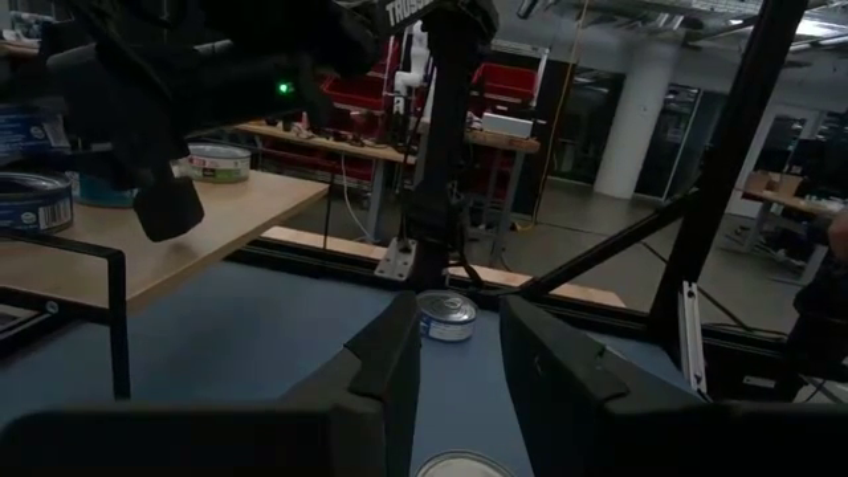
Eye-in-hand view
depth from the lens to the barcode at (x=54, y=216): 0.316 m
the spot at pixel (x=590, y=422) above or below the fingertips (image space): below
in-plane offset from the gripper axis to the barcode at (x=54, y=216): 0.288 m left / 0.034 m down
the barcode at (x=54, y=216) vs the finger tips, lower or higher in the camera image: higher
